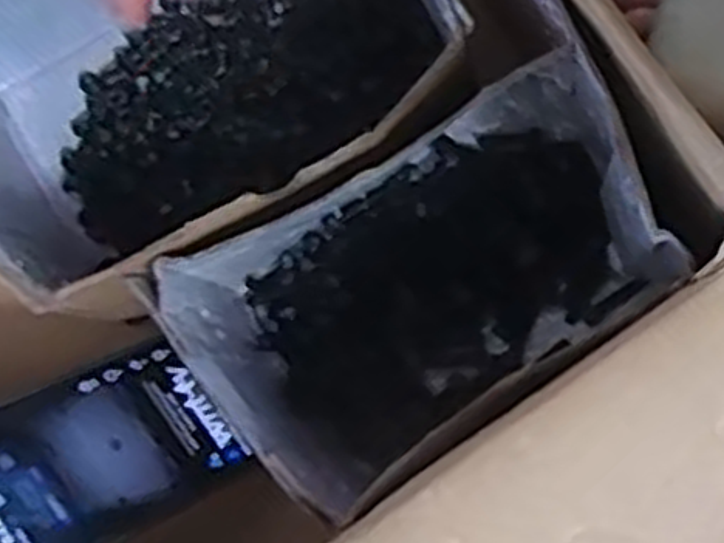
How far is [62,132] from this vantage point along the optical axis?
0.550 metres

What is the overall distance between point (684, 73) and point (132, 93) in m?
0.261

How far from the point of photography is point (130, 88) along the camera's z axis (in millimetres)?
534

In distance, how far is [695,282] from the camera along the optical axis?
367mm

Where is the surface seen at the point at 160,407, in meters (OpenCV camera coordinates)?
(-0.082, 0.057, 0.485)

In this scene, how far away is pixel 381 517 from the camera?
0.377m

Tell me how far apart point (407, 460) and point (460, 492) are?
38 mm

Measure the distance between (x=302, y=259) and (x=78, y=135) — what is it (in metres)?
0.126

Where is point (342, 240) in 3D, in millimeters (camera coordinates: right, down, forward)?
(-7, -15, 507)

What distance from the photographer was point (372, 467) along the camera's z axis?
496 millimetres

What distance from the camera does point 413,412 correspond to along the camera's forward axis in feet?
1.639

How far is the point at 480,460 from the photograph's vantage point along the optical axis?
365 mm

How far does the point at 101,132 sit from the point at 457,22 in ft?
0.611

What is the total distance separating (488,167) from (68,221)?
19.9cm

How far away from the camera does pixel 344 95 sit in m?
0.506

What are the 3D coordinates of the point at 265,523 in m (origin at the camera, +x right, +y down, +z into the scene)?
(-0.039, 0.111, 0.499)

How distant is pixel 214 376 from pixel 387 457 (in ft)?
0.331

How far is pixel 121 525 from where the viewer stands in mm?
447
